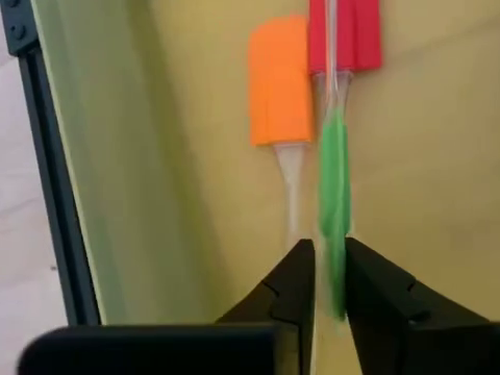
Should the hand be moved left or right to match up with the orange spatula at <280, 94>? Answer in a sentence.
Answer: The orange spatula at <280, 94> is positioned to the gripper's left.
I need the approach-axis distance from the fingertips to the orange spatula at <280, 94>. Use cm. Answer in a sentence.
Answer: The forward distance from the fingertips along the tool axis to the orange spatula at <280, 94> is 6.2 centimeters.
